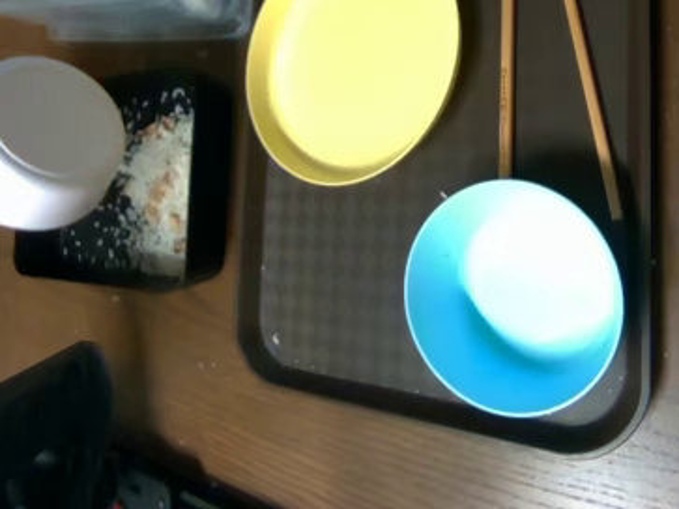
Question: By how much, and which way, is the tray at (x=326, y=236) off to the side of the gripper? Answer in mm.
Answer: left: 54 millimetres

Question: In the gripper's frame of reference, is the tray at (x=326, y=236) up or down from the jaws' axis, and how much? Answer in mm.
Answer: down: 155 millimetres

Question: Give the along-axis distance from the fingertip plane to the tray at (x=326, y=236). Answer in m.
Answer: 0.306 metres

